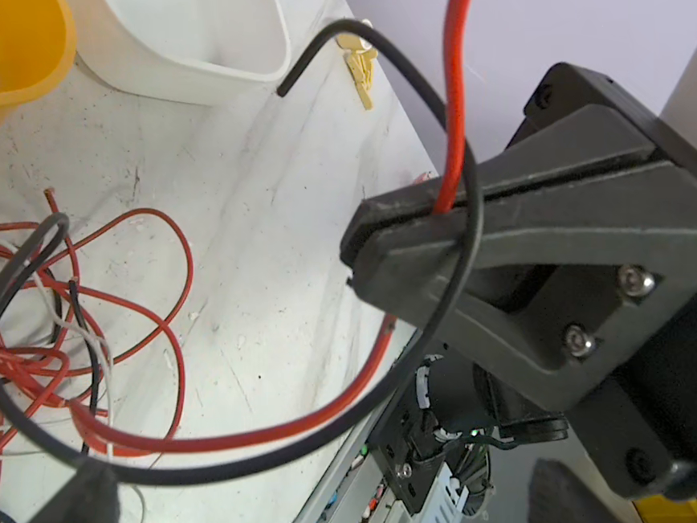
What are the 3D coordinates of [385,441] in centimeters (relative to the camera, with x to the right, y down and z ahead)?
(2.8, 13.2, 46.2)

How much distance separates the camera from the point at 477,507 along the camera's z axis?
54.2cm

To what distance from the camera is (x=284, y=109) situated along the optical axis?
49.7 cm

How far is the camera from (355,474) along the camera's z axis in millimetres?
441

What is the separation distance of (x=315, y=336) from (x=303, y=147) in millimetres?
167

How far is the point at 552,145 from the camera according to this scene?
13.2 cm

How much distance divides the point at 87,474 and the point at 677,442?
0.435 feet

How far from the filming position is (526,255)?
118 millimetres

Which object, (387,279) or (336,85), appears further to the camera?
(336,85)

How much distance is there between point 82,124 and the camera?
337 millimetres

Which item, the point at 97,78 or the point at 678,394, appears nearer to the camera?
the point at 678,394

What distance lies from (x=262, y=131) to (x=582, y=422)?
370 millimetres

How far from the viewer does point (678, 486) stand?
145 mm

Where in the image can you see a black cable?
(457, 290)

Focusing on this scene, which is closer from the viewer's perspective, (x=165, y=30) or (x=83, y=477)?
(x=83, y=477)

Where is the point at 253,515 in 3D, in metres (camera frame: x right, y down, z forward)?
(-0.061, 0.145, 0.359)

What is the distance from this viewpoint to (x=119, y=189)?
0.346 meters

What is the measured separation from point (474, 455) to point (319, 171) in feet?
0.970
